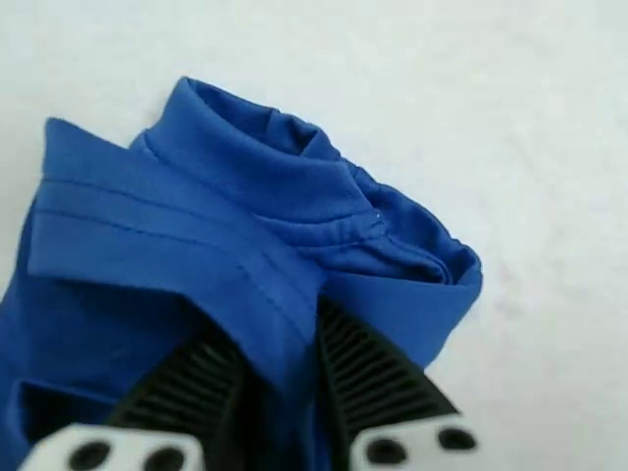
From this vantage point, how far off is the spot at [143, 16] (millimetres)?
About 144 millimetres
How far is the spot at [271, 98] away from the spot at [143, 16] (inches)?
About 1.9 inches
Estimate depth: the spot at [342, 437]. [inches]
About 3.1 inches
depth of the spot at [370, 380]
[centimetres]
About 9.2 centimetres
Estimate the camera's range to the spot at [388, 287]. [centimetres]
About 13.2 centimetres
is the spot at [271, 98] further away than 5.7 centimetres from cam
Yes
